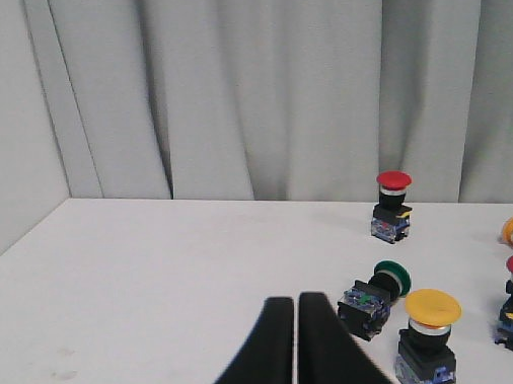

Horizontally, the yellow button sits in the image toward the right.
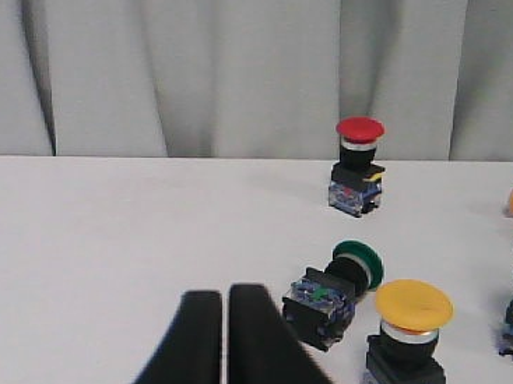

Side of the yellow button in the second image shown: right.
